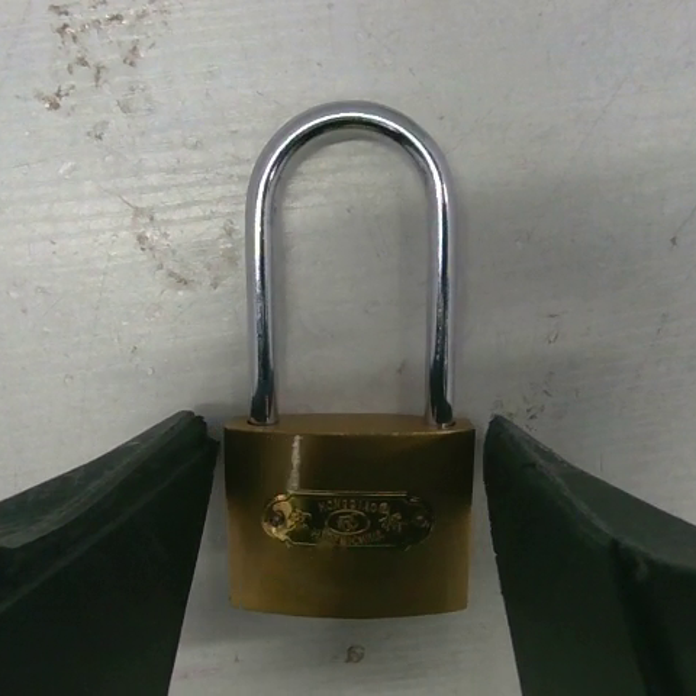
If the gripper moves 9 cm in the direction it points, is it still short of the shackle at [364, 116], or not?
Nope.

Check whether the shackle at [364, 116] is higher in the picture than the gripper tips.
Yep.

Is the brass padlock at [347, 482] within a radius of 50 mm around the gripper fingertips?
Yep.

